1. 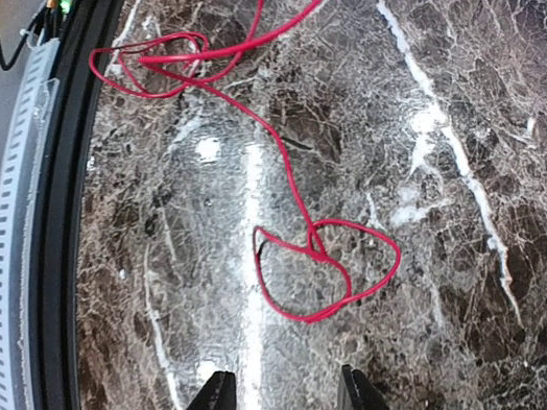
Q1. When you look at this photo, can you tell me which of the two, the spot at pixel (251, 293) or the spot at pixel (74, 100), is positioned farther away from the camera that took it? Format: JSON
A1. {"answer": "spot at pixel (74, 100)"}

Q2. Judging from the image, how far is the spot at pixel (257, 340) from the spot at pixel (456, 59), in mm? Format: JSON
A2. {"answer_mm": 165}

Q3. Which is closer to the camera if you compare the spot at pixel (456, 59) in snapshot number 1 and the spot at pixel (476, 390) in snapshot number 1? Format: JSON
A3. {"answer": "spot at pixel (476, 390) in snapshot number 1"}

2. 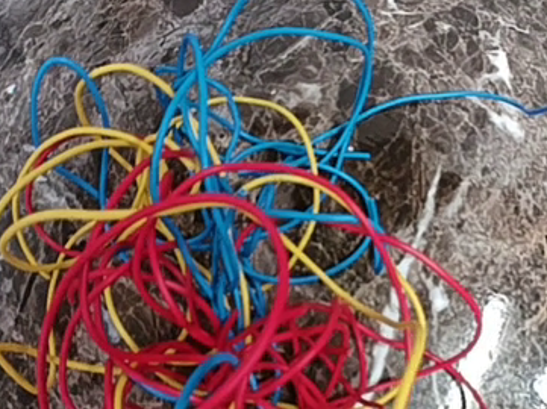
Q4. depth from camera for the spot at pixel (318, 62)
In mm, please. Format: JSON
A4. {"answer_mm": 195}

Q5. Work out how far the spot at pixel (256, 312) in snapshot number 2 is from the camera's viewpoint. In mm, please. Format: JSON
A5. {"answer_mm": 152}

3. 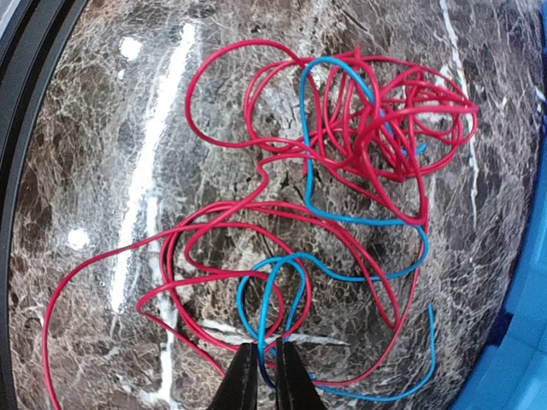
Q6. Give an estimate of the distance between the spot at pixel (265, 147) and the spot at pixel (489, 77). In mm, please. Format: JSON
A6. {"answer_mm": 155}

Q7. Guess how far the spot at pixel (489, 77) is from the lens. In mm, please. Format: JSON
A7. {"answer_mm": 137}

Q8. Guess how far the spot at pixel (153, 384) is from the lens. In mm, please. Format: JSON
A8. {"answer_mm": 121}

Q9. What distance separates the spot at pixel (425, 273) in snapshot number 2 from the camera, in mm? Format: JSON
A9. {"answer_mm": 168}

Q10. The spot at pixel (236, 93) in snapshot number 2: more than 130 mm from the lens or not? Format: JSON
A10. {"answer": true}

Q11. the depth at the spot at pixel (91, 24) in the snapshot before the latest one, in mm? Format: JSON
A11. {"answer_mm": 200}

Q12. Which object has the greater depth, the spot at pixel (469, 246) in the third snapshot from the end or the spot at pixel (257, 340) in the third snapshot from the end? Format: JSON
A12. {"answer": "spot at pixel (257, 340) in the third snapshot from the end"}

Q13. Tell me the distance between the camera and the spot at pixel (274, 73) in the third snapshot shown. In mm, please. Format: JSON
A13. {"answer_mm": 122}

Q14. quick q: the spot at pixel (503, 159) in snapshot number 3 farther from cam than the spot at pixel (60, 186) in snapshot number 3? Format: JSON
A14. {"answer": true}

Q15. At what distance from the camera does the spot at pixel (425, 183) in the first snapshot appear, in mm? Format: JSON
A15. {"answer_mm": 145}

